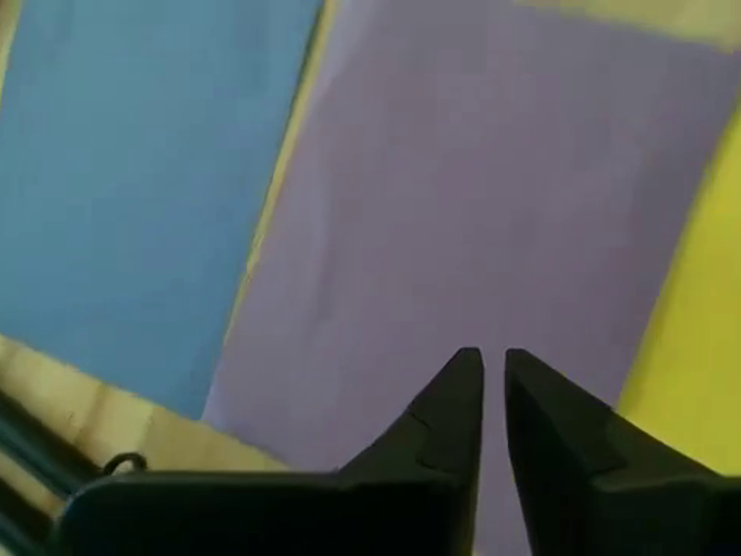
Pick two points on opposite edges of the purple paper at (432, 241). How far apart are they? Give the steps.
Physical size ≈ 22.6 cm
Edge pixels: (283, 191), (647, 315)
Size in the image = √((647 - 283)² + (315 - 191)²) = 385 px
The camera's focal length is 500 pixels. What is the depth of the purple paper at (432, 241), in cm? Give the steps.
Distance from the camera = focal length · physical size / size in the image = 500 · 22.6 / 385 = 29.4 cm
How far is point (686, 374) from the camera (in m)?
0.264
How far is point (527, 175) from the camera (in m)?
0.279
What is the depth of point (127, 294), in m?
0.336
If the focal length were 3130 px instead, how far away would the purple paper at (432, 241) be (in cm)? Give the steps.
Distance from the camera = focal length · physical size / size in the image = 3130 · 22.6 / 385 = 183.7 cm
